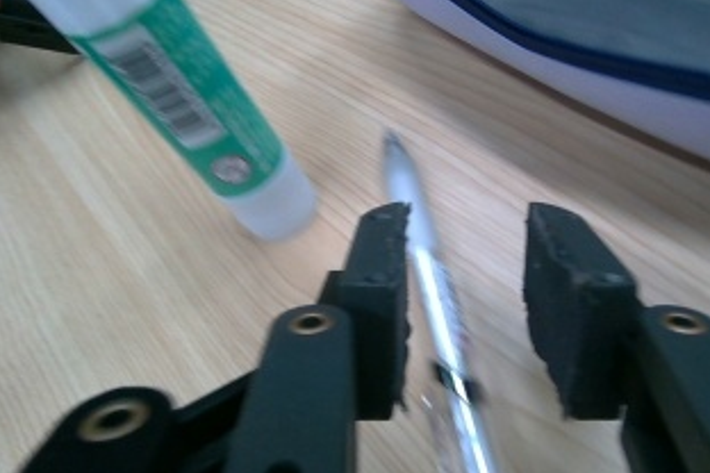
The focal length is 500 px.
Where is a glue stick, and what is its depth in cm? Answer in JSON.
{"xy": [155, 78], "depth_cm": 10.8}
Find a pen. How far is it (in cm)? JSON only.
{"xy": [428, 267], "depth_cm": 14.1}
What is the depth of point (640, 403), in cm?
6.8
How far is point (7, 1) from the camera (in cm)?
23.8
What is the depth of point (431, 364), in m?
0.127
